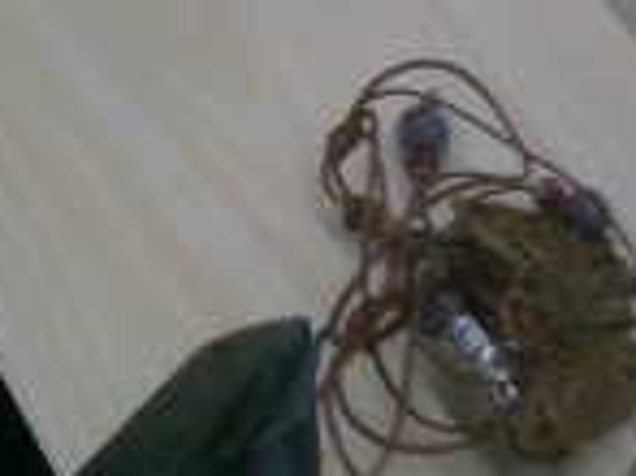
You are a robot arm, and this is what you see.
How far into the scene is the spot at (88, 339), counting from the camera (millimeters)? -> ~182 millimetres
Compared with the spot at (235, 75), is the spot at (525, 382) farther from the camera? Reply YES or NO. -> NO
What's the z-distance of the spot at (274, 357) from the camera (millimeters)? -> ~89 millimetres
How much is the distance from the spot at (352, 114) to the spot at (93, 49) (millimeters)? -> ~55 millimetres
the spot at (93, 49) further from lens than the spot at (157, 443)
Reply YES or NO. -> YES
